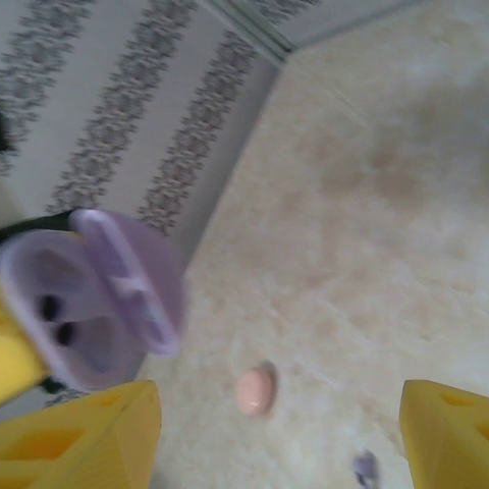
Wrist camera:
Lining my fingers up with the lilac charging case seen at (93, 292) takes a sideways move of 6 centimeters left.
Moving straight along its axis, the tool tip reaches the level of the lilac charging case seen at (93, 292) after 3 centimeters.
